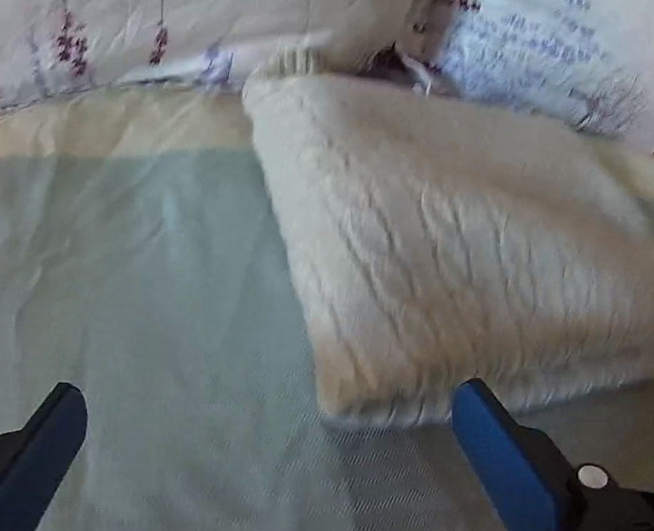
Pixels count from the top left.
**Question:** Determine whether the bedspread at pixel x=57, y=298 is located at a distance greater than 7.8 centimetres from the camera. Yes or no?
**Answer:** Yes.

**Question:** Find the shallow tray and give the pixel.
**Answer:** No shallow tray visible.

